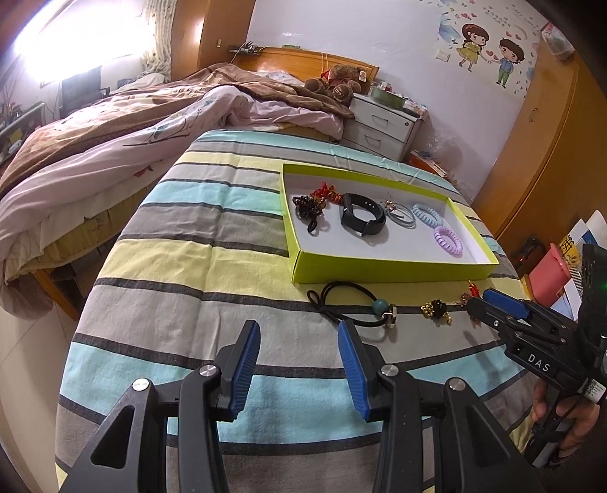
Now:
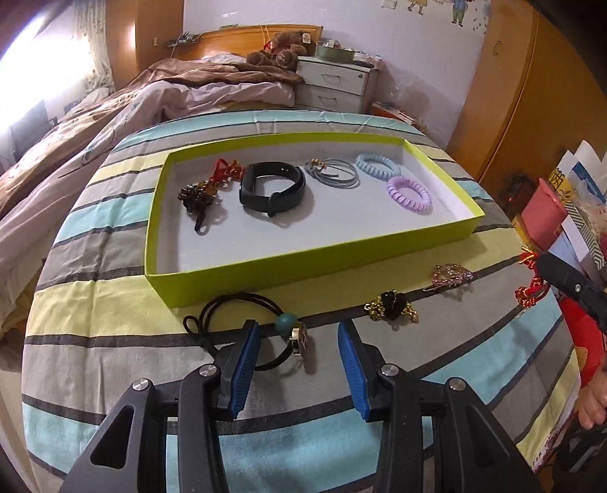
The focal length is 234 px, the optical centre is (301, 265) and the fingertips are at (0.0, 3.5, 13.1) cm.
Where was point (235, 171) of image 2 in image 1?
[332, 194]
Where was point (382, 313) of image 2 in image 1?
[431, 314]
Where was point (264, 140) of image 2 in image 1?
[355, 176]
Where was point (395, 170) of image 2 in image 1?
[439, 221]
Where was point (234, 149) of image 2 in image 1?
[332, 177]
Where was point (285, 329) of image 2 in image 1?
[380, 309]
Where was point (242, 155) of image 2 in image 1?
[337, 183]
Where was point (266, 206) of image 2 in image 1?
[363, 227]
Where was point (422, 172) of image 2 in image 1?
[457, 226]
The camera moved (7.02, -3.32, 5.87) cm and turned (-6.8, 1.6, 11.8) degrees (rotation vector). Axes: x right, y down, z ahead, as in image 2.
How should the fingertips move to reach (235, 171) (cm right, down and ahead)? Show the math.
In image 1: (332, 194)
Lens distortion: too large to triangulate
Depth ≈ 20.2 cm
Right of the camera ≈ -6.2 cm
Down from the camera ≈ -8.9 cm
Offset = (right, down, depth) - fingertips = (-6.2, -8.9, 20.2) - (0.0, 3.5, 13.1) = (-6.2, -12.4, 7.1) cm
Between the fingers? no
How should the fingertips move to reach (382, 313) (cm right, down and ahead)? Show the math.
In image 1: (431, 314)
Lens distortion: large, but it has little effect on this depth
With the camera's turn undone = (431, 314) rotated by (6.8, -1.6, -11.8) degrees = (426, 259)
Shift in y = 259 - 313 = -54 px
Pixels from centre = 259 - 265 = -6 px
Depth = (focal length · move down - pixels from centre · move ahead) / shift = (234 · (-3.32) - (-6) · 5.87) / (-54) = (-776.88 - (-35.22)) / (-54) = -741.66 / (-54) = 13.7 cm
Right of the camera ≈ 5.1 cm
Down from the camera ≈ 3.0 cm
Offset = (right, down, depth) - fingertips = (5.1, 3.0, 13.7) - (0.0, 3.5, 13.1) = (5.1, -0.5, 0.6) cm
Between the fingers? no
